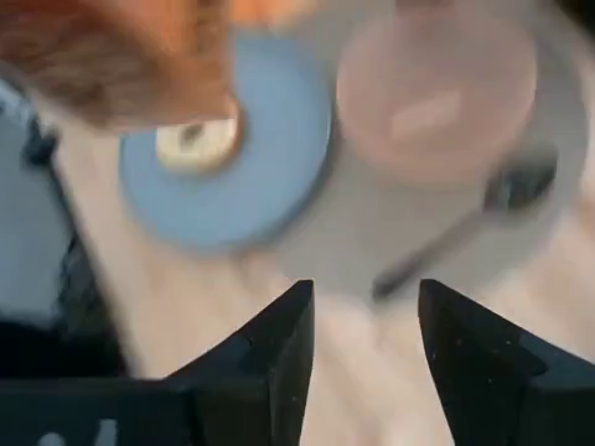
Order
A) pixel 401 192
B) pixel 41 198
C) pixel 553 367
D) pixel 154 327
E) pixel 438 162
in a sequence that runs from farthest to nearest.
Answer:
pixel 41 198, pixel 154 327, pixel 401 192, pixel 438 162, pixel 553 367

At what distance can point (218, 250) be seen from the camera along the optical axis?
44.6 cm

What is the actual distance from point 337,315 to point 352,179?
13.8cm

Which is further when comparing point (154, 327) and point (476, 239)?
point (154, 327)

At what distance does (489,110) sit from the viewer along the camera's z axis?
351 mm

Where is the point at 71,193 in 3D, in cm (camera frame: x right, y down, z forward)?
(-28.4, -3.7, 53.6)

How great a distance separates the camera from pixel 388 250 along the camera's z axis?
0.39 m

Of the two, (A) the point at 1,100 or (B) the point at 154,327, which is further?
(A) the point at 1,100

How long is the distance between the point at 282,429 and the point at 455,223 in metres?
0.34

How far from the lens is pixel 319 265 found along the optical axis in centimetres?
40.5

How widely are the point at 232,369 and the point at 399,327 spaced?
331 mm

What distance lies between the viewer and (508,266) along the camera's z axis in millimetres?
348

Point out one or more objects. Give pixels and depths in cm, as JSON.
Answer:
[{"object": "spoon", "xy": [460, 223], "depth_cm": 37.0}, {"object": "pink bowl", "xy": [435, 99], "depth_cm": 37.1}]

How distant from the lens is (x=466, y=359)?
0.07 m

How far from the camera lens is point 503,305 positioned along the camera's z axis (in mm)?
343

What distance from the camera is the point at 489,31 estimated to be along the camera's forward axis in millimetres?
358

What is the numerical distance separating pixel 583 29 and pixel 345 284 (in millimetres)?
344

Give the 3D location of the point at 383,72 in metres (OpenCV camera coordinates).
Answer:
(0.084, -0.147, 0.389)
